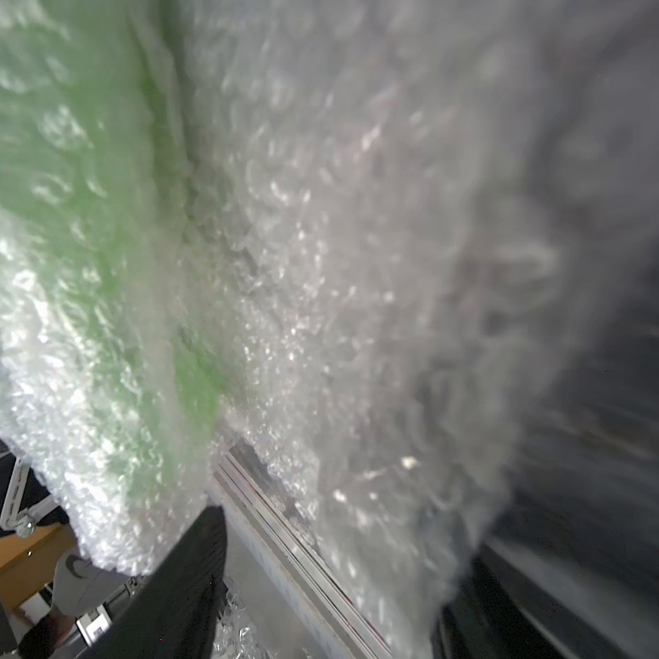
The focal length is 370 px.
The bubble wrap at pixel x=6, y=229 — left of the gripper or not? Yes
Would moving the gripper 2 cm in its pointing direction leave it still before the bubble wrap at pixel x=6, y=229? No
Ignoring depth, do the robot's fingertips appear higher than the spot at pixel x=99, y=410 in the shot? No
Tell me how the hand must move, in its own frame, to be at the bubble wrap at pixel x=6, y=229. Left: 6.1 cm, up: 7.1 cm, forward: 0.8 cm
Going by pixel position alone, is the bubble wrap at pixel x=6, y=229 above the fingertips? Yes
